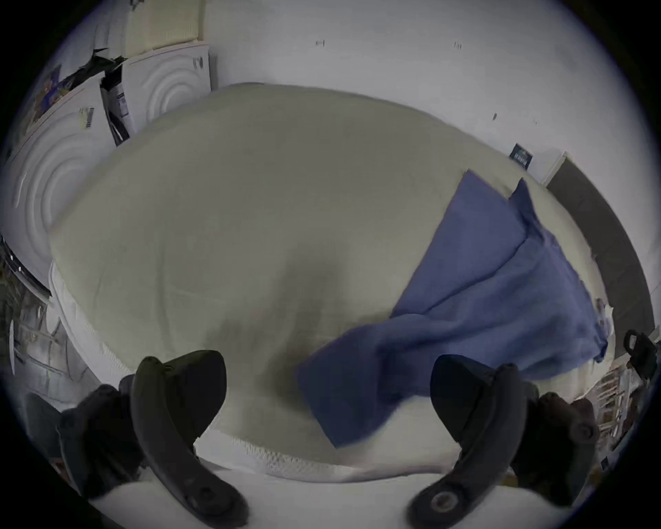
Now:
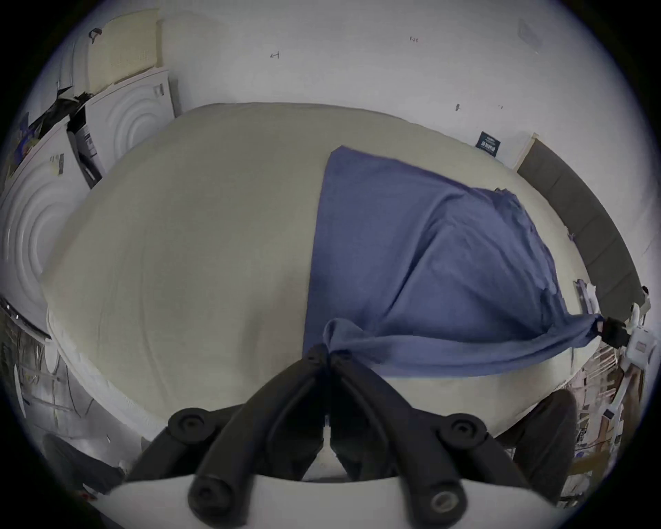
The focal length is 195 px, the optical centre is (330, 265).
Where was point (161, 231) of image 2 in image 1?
[197, 173]
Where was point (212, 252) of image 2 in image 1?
[260, 195]
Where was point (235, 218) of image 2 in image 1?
[290, 167]
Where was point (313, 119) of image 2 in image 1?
[359, 103]
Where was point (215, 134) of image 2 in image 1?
[259, 102]
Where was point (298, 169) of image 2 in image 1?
[355, 137]
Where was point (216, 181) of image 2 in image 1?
[265, 135]
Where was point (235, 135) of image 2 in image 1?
[281, 104]
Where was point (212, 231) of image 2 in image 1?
[261, 176]
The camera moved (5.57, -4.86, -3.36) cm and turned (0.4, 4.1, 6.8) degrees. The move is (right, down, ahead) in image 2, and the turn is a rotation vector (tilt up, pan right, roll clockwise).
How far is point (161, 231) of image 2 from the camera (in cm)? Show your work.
Match in image 1: (197, 173)
Lens distortion: too large to triangulate
Estimated depth ≈ 23.1 cm
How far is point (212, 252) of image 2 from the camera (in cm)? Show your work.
Match in image 1: (260, 195)
Lens distortion: too large to triangulate
Estimated depth ≈ 22.7 cm
